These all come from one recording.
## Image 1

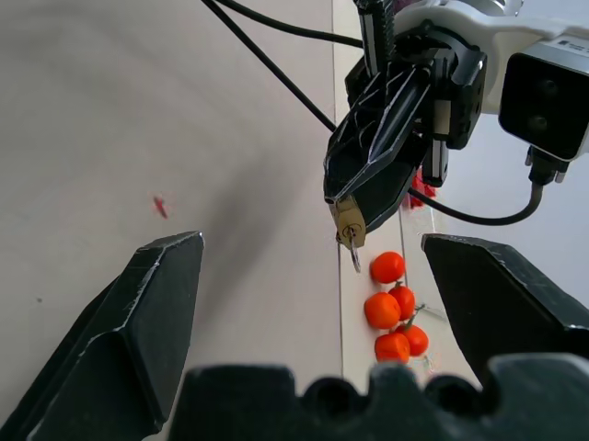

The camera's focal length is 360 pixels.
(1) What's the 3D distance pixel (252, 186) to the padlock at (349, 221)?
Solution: Approximately 18.6 centimetres.
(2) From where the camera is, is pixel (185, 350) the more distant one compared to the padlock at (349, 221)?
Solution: nope
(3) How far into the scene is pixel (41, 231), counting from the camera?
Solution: I'd estimate 17.2 centimetres.
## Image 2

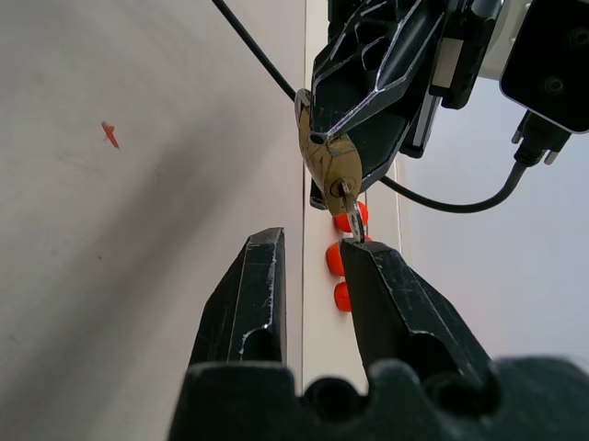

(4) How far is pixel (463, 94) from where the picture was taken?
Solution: Depth: 13.8 centimetres.
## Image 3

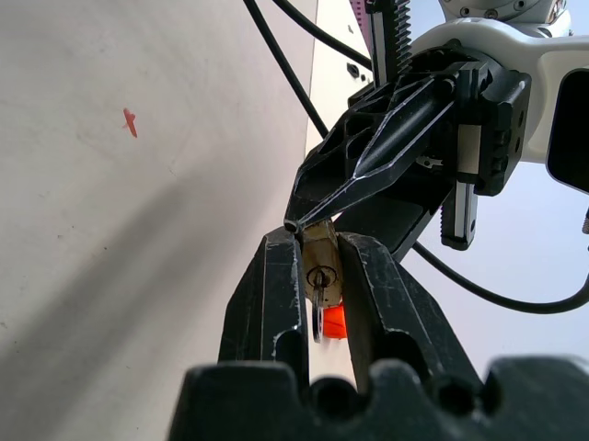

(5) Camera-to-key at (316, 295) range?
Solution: 9.4 centimetres.
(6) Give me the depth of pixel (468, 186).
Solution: 14.0 centimetres from the camera.
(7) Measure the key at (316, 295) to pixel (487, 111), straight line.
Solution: Approximately 8.2 centimetres.
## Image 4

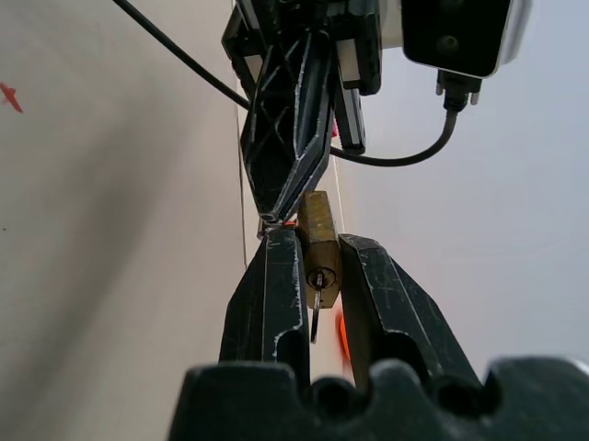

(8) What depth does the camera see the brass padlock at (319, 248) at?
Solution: The depth is 9.4 centimetres.
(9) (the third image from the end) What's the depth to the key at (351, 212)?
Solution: 10.3 centimetres or so.
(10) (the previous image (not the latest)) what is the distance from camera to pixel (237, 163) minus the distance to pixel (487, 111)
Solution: 16.9 centimetres behind.
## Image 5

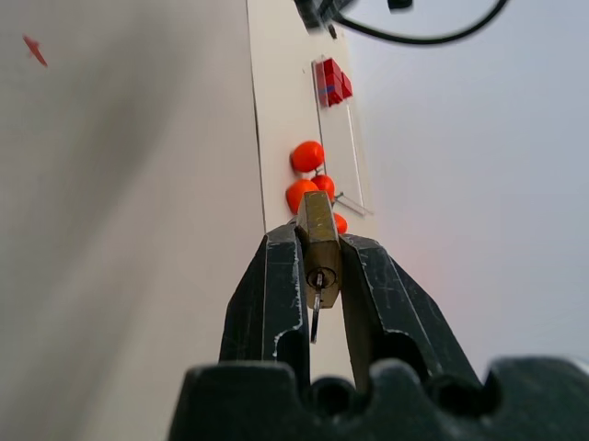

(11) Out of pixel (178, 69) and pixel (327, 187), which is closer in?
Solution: Pixel (178, 69), it seems.
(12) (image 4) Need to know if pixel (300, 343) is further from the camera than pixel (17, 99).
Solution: nope
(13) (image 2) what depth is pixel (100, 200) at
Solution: It's about 19.3 centimetres away.
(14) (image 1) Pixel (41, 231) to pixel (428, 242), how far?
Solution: 17.4 centimetres
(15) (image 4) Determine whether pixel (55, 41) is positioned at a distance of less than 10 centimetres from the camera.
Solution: nope
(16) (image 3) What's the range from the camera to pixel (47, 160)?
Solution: Estimated at 15.3 centimetres.
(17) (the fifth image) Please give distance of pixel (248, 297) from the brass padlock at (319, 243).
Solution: My estimate is 2.7 centimetres.
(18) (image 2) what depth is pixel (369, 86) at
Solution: Estimated at 9.8 centimetres.
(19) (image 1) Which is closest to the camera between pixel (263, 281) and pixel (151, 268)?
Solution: That would be pixel (151, 268).
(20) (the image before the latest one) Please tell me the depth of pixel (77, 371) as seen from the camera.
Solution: It's roughly 18.4 centimetres from the lens.
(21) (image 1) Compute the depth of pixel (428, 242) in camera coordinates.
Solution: Pixel (428, 242) sits about 10.4 centimetres away.
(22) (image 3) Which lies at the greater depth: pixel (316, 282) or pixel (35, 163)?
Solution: The more distant is pixel (35, 163).
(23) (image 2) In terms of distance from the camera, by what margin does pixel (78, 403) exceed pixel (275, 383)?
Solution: 10.9 centimetres farther.
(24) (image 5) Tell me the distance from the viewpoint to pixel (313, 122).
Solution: Estimated at 52.7 centimetres.
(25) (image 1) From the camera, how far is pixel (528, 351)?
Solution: About 6.5 centimetres.
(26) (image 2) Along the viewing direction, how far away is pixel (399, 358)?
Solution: About 6.5 centimetres from the camera.
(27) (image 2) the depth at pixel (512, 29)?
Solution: Looks like 14.3 centimetres.
